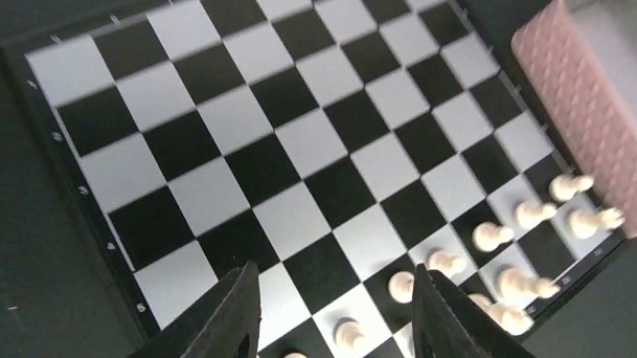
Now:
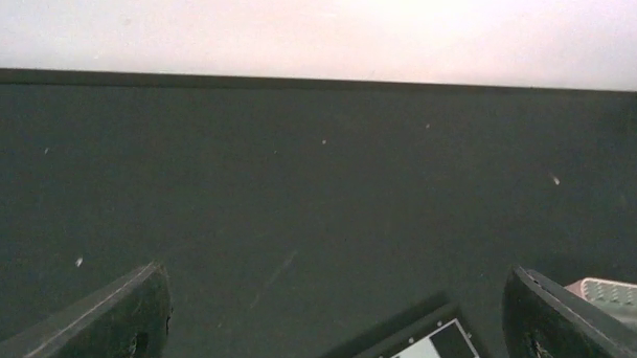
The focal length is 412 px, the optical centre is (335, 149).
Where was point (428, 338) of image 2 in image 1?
out of view
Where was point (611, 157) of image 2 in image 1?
out of view
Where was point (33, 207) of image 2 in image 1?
out of view
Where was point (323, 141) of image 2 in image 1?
out of view
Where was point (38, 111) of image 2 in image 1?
out of view
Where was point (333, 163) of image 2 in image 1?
out of view
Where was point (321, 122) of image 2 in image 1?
out of view
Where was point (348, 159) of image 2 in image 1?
out of view
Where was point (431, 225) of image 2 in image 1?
out of view
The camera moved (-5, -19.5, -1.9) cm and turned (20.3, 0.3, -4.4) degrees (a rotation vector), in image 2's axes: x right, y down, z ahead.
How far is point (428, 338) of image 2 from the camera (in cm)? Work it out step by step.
In image 1: out of view, so can't triangulate
Depth by eye ≈ 34.0 cm
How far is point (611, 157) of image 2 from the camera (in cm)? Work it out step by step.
In image 1: out of view, so can't triangulate
Depth by eye ≈ 57.0 cm
